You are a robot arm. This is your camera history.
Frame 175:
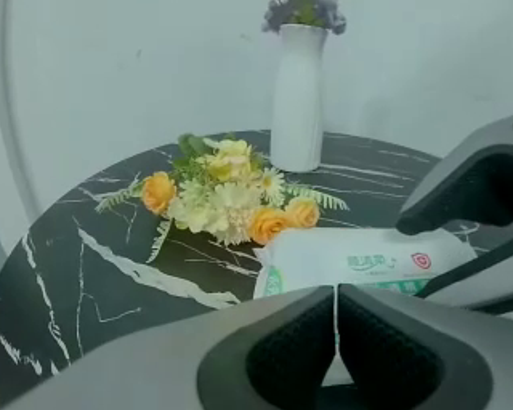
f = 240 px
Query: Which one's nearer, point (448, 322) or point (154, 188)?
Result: point (448, 322)
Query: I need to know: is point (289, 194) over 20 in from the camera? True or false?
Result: false
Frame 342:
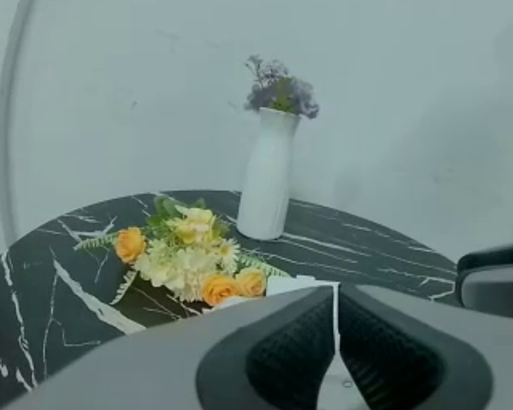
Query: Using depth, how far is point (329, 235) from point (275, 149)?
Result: ~9.1 in
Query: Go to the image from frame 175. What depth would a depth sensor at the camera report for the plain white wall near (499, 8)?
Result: ~9.1 in
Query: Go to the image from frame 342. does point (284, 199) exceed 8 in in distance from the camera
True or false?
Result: true
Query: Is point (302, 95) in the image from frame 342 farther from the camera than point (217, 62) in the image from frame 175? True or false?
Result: false
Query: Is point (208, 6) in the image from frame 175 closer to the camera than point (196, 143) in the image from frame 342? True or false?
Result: true
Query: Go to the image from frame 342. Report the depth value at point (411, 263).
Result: ~16.6 in
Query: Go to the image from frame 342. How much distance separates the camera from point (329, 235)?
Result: ~20.4 in
